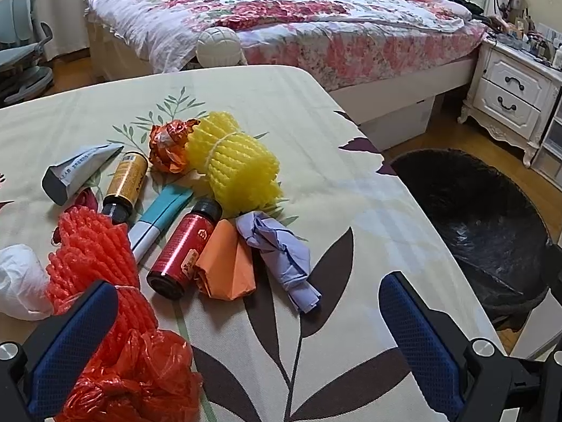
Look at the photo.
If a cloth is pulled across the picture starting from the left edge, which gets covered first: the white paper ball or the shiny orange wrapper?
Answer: The white paper ball.
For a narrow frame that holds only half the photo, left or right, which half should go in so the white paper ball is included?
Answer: Left.
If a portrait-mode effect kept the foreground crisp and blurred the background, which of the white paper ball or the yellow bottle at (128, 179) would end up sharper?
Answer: The white paper ball.
